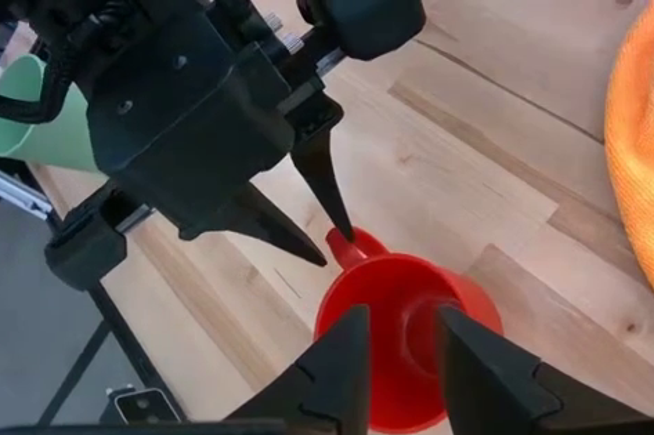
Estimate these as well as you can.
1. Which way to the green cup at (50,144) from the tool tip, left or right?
left
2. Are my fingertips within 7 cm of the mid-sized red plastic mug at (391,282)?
no
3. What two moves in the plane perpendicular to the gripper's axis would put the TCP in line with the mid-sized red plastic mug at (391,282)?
right: 0.1 cm; down: 5.1 cm
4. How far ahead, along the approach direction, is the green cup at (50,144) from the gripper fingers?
~26.9 cm
